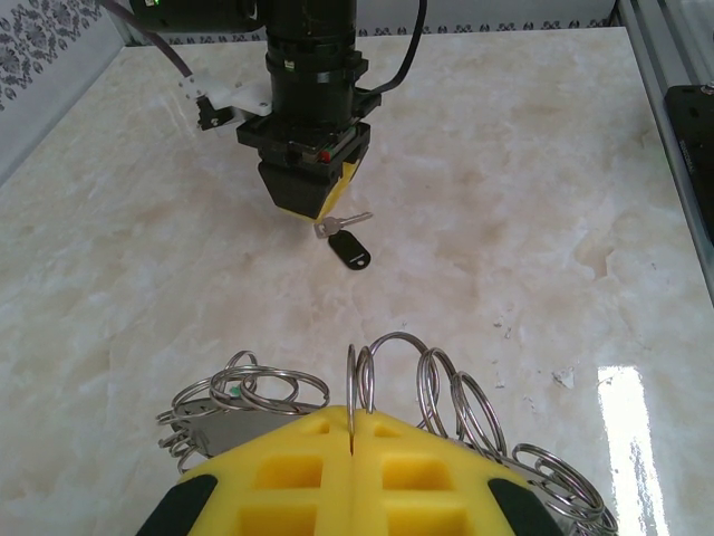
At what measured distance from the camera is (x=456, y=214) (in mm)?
387

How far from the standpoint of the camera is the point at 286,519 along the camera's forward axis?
2.37 inches

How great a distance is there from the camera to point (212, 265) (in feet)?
1.288

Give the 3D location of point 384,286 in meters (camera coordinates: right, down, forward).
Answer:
(0.028, 0.012, 0.353)

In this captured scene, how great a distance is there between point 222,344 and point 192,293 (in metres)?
0.063

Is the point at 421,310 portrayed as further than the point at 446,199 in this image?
No

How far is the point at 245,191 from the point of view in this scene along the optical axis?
1.454ft

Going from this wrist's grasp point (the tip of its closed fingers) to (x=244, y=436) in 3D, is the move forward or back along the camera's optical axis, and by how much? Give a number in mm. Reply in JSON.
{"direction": "forward", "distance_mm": 26}

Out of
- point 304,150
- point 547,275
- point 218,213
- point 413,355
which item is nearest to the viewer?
point 304,150

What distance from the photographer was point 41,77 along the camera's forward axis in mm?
592

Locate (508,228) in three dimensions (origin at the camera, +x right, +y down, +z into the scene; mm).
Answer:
(134, -36, 369)

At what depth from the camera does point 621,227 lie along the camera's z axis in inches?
13.94

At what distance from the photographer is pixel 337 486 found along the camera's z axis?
0.205 feet

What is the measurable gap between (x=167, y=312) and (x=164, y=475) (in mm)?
132

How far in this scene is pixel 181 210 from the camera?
0.441 m

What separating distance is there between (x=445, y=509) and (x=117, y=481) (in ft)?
1.013

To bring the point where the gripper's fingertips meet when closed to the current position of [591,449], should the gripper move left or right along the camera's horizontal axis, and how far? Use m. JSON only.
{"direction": "right", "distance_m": 0.146}

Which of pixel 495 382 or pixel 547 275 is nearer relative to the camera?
pixel 495 382

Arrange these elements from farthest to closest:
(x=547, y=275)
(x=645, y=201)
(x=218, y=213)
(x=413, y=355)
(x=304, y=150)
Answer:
(x=218, y=213), (x=645, y=201), (x=547, y=275), (x=413, y=355), (x=304, y=150)

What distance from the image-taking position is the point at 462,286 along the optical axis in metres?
0.343

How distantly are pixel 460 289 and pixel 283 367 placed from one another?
5.79 inches

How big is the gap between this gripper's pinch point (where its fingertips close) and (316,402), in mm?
221

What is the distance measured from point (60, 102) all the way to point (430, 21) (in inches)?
21.22

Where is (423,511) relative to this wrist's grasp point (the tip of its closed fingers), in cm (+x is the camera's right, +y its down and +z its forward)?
(0.9, -0.2, -3.4)

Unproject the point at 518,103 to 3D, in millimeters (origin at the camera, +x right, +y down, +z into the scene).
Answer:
(179, -179, 464)

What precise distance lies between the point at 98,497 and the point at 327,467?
300mm

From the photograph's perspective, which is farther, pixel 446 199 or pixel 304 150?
pixel 446 199
